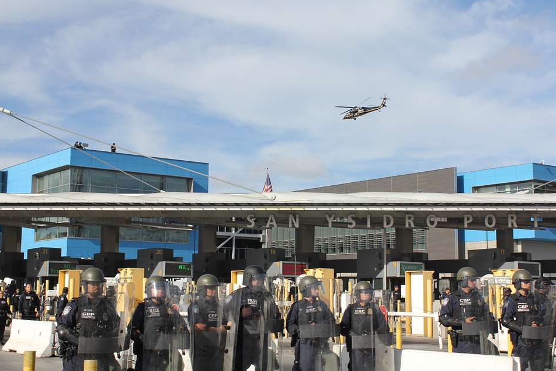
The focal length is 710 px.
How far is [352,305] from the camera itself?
10.9m

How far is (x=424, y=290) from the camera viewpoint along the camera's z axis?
81.1 feet

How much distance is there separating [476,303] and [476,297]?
0.10m

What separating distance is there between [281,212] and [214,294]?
76.3 feet

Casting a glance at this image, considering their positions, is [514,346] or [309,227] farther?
[309,227]

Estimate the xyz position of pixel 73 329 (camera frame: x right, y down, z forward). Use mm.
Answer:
(-2713, 1910, 9490)

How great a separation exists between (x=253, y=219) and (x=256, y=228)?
2.91m

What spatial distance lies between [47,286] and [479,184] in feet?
146

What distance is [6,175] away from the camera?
2739 inches

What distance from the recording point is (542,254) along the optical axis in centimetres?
6431

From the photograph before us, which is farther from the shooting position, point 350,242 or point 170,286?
point 350,242

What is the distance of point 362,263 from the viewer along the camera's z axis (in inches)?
1198

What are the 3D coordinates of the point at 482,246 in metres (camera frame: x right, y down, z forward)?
(17.88, 5.31, 62.58)

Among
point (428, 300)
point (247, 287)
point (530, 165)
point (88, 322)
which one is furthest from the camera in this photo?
point (530, 165)

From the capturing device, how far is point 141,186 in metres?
64.7

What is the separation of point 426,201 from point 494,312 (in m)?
18.2

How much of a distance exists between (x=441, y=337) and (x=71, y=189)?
45606 millimetres

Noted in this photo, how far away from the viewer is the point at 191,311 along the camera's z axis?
10.2m

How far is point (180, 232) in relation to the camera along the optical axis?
66.7 metres

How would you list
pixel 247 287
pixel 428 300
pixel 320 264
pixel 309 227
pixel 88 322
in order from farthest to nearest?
pixel 309 227
pixel 320 264
pixel 428 300
pixel 247 287
pixel 88 322

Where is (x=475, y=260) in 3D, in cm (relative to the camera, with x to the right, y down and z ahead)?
(811, 310, 2949)

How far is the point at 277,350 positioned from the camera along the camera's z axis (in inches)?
457

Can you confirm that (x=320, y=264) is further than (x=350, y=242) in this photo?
No
